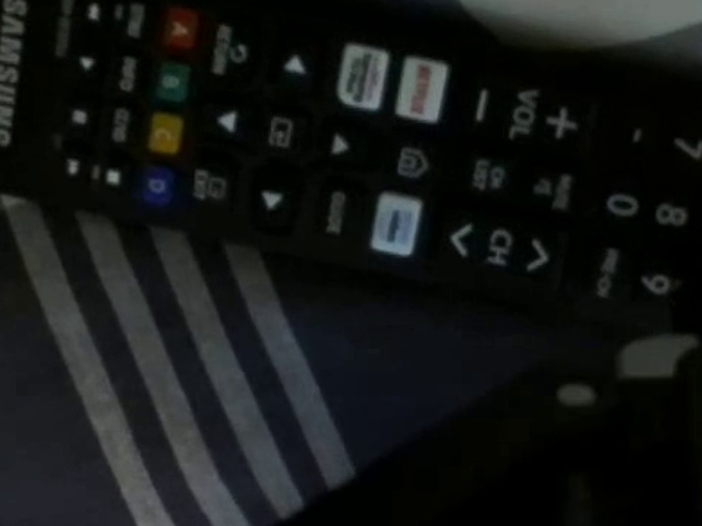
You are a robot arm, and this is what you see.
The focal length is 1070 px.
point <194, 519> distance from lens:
0.205 metres.
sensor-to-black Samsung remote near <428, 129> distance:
0.180 metres.
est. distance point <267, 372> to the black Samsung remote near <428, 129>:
0.054 metres.
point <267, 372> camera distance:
0.201 metres.
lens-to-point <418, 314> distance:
0.196 metres.
